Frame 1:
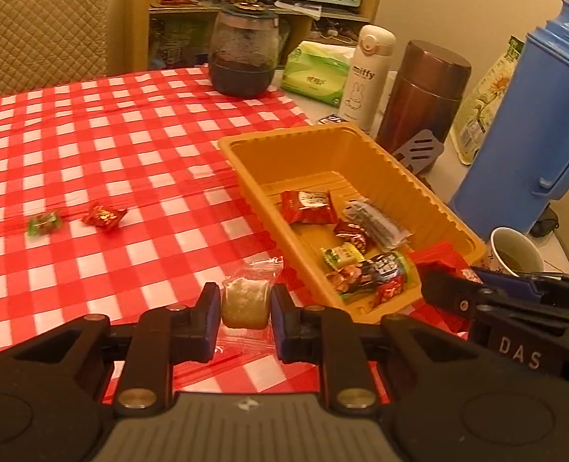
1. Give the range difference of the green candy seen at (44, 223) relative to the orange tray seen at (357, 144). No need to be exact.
Something like -0.16 m.
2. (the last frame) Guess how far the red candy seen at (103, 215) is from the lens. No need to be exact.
0.37 m from the camera.
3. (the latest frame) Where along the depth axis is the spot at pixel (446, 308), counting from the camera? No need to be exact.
The camera is 0.18 m from the spot at pixel (446, 308).
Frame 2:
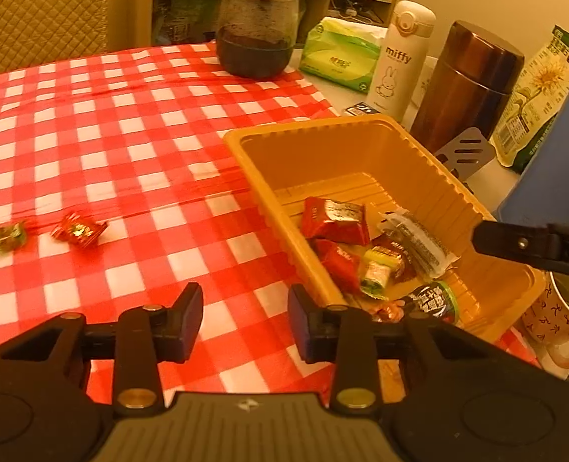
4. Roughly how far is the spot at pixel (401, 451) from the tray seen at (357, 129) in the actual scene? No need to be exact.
~0.39 m
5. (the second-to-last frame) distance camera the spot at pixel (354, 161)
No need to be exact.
Estimated at 0.51 m.
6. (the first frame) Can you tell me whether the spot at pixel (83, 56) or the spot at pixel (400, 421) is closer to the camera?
Looks like the spot at pixel (400, 421).
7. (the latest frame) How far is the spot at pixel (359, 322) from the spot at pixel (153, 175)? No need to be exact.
They're about 0.32 m apart.
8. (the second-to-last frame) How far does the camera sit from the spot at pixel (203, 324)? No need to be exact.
It's roughly 0.10 m from the lens.
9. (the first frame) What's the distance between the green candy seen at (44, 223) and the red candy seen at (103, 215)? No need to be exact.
0.07 m
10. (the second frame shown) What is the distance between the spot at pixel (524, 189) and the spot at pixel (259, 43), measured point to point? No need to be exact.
About 0.41 m apart.
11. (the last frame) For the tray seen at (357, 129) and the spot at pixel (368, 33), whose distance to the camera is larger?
The spot at pixel (368, 33) is further.
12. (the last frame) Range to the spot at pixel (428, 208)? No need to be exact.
Looks like 0.38 m.
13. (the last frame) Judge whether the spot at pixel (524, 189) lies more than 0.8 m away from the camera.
no
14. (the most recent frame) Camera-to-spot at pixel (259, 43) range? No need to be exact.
It's about 0.50 m away.
